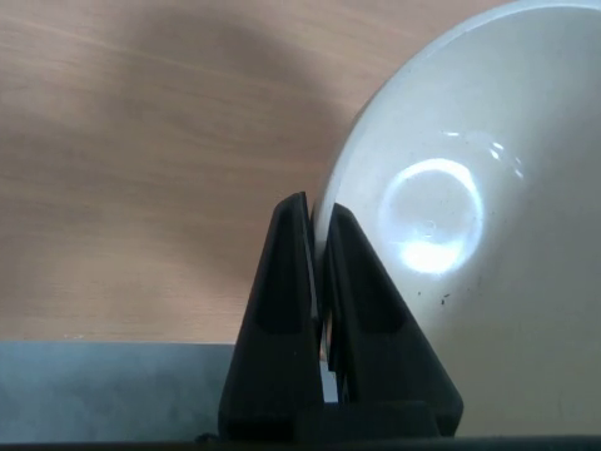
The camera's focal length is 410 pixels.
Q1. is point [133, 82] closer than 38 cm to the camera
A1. Yes

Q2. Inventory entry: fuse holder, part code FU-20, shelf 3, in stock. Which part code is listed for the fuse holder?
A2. FU-20

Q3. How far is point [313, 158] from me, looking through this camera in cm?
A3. Roughly 22.7 cm

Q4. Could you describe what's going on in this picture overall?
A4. Two black gripper fingers are positioned on either side of the rim of a glossy, pale bowl. The bowl has a few small dark specks inside and bright light reflecting off it. Behind it are a brown wood-grain surface and a grey-blue area along the bottom left.

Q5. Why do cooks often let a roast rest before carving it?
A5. Resting helps the meat hold on to its juices when it is cut.

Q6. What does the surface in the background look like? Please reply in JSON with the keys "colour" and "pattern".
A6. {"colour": "brown", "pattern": "wood grain"}

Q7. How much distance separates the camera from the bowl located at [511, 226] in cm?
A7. Roughly 18.1 cm

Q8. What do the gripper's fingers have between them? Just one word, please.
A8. Bowl

